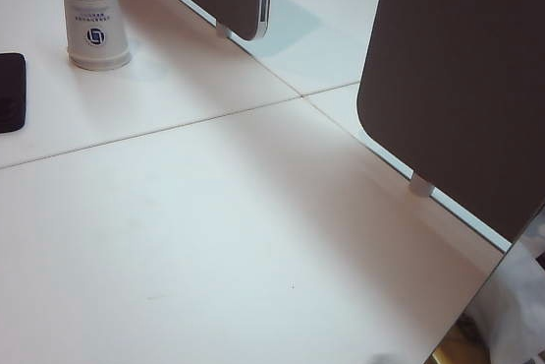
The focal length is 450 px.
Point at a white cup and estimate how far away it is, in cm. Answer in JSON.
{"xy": [95, 32], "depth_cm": 51.0}
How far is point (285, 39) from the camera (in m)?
0.668
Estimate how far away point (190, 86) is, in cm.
53.4
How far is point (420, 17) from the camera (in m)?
0.353
